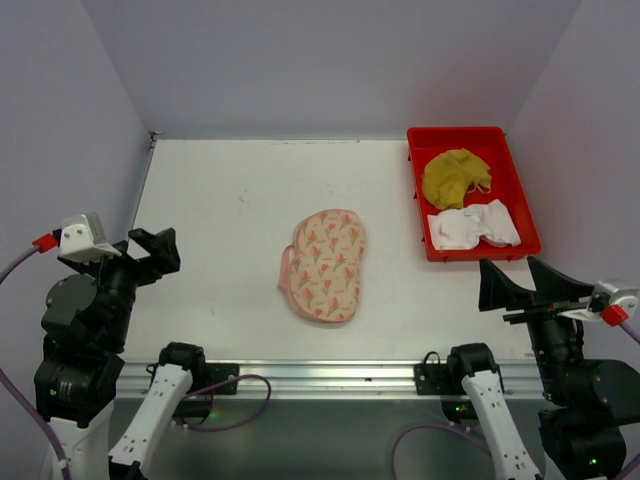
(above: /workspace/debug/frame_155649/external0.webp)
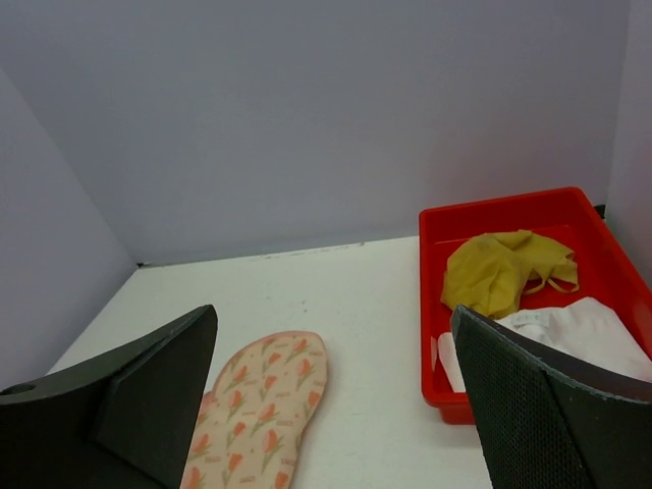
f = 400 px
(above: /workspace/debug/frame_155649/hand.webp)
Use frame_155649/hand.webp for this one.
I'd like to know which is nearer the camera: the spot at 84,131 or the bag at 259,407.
The bag at 259,407.
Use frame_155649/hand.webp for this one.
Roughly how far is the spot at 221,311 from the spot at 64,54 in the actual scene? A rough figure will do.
623 millimetres.
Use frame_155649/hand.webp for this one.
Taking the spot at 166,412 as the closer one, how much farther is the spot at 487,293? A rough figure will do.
542 millimetres.
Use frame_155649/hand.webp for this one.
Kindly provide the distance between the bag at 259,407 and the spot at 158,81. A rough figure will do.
668 millimetres.
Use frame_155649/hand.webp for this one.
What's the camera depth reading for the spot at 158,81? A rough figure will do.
812 millimetres.
